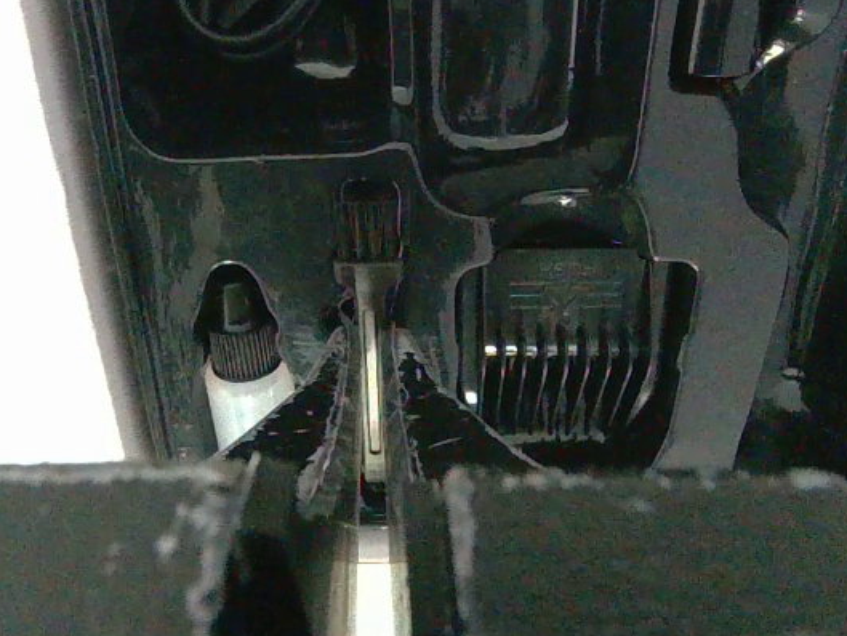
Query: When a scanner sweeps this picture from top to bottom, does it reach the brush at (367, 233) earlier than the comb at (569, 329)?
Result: Yes
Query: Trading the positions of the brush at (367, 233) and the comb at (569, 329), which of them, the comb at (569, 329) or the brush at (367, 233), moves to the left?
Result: The comb
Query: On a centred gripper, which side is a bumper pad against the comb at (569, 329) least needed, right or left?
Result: Left
